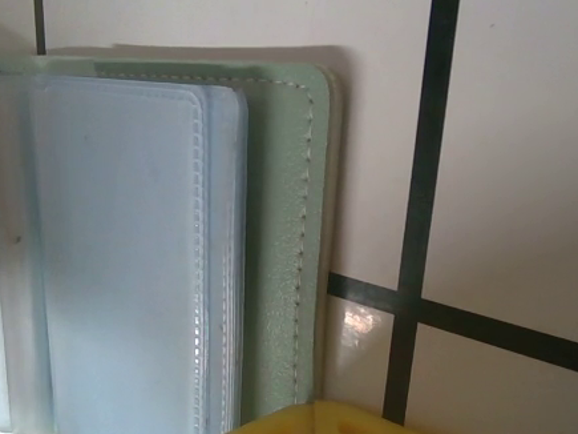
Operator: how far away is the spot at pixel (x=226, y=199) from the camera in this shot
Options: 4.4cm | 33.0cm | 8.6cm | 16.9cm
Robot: 8.6cm
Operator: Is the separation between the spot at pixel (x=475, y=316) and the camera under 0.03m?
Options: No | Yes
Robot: No
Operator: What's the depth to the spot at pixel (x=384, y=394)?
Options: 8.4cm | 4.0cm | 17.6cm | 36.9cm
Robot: 8.4cm
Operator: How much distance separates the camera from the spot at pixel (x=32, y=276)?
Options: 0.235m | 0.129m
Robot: 0.129m
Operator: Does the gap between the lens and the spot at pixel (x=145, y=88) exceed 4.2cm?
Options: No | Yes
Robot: Yes
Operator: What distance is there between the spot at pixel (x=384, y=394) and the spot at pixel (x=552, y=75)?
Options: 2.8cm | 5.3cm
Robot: 5.3cm
